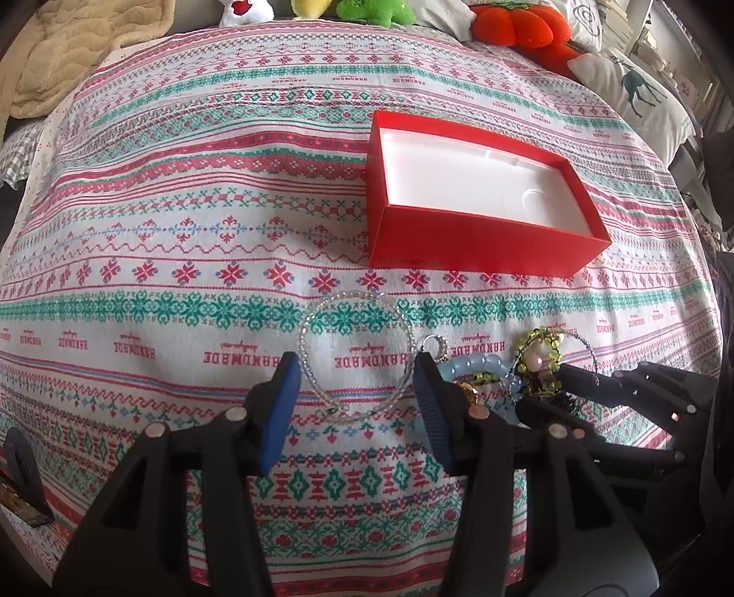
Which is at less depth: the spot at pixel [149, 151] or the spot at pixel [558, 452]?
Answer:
The closer one is the spot at pixel [558, 452].
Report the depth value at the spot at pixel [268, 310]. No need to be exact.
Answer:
Somewhere near 15 centimetres.
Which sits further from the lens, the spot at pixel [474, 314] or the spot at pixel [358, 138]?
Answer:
The farther one is the spot at pixel [358, 138].
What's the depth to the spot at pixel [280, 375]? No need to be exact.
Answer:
10 centimetres or so.
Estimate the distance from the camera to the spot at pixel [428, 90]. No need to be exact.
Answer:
The depth is 27 centimetres.
